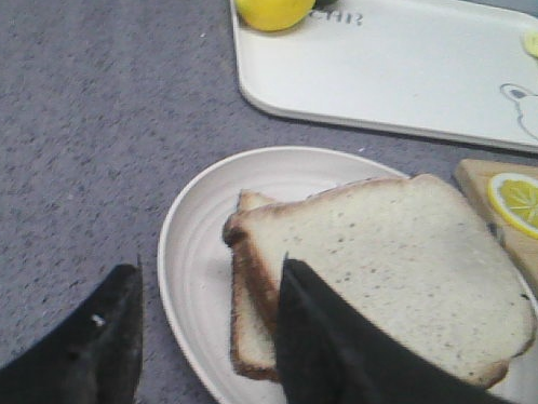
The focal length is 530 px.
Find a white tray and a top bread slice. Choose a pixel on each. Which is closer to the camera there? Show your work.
White tray: at (395, 61), depth ~ 49.5 cm
Top bread slice: at (403, 247), depth ~ 25.2 cm
Compare the depths: 25.2 < 49.5
Closer to the camera: top bread slice
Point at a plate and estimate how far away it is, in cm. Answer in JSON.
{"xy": [193, 260], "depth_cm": 28.5}
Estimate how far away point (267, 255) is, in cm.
23.3
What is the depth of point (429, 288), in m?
0.242
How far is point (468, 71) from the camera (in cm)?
50.5
